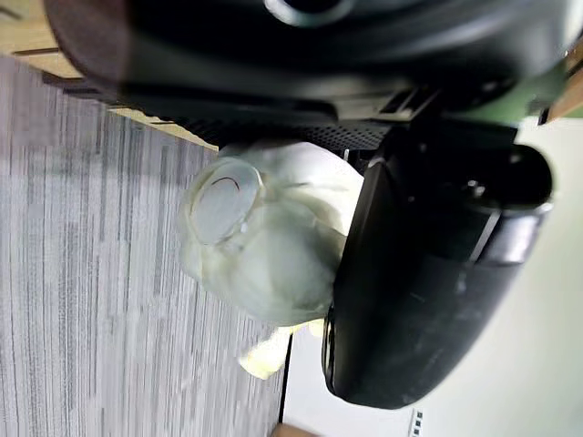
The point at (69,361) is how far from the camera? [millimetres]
Its depth is about 725 millimetres.
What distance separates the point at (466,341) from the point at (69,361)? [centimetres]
It's about 99.9 centimetres.
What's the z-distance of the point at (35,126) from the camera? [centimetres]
The depth is 57.9 centimetres.
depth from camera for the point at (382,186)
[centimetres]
I'd estimate 4.6 centimetres.
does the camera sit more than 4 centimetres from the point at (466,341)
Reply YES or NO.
YES.
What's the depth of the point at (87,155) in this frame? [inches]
Maybe 27.3 inches.
